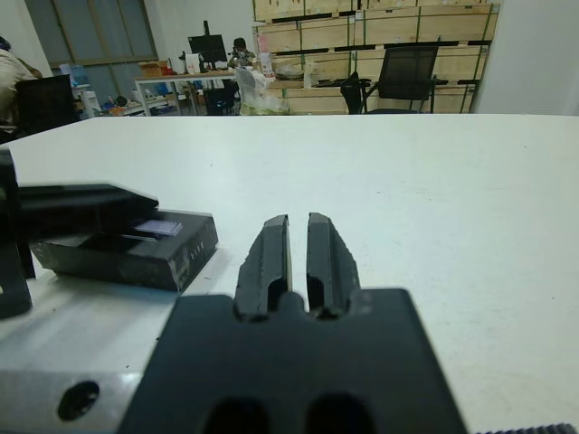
Between pixel (246, 165) and the box near (136, 253), what's the distance? In feet, please. 0.8
the depth at pixel (380, 14)? In feet, please. 6.7
What depth does the camera see the box near (136, 253) at? In feet, please. 0.5
Work out how far pixel (146, 238) is from the camera's viewpoint. In feet, please. 0.6
